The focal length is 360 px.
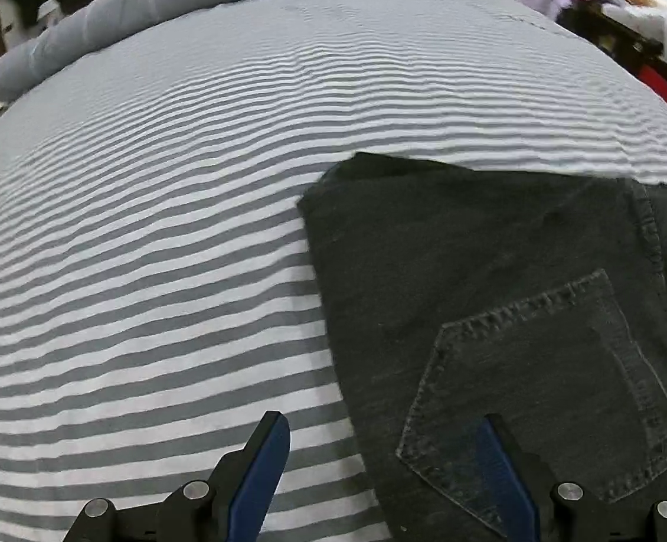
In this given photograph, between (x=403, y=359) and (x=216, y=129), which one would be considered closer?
(x=403, y=359)

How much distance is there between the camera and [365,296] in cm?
17.6

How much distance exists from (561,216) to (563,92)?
0.26 metres

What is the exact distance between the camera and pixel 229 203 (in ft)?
0.74

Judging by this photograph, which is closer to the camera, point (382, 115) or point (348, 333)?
point (348, 333)

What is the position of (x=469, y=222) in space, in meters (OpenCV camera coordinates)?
(0.075, -0.029, 0.193)

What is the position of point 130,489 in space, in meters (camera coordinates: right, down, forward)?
(-0.100, 0.095, 0.127)

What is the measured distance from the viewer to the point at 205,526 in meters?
0.06

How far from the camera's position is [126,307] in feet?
0.61

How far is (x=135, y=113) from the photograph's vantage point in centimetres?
32.9

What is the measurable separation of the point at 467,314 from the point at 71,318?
9.11 inches

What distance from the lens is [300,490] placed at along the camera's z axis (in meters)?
0.13

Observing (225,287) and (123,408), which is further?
(225,287)

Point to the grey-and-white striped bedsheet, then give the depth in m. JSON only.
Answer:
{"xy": [143, 253], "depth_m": 0.208}

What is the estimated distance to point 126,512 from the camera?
0.06m

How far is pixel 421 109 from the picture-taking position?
0.935 feet

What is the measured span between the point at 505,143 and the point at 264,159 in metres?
0.19

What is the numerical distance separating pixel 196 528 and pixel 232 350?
110 millimetres
